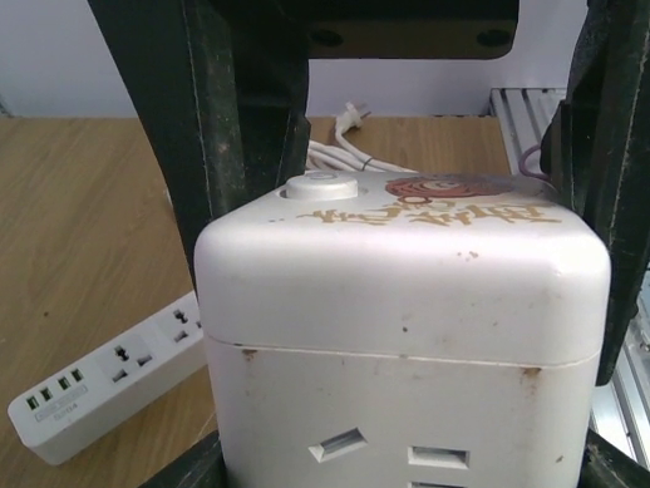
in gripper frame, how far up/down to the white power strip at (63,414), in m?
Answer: 0.156 down
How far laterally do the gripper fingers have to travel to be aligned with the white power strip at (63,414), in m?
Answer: 0.231 to the left
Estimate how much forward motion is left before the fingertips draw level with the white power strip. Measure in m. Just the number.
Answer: 0.193
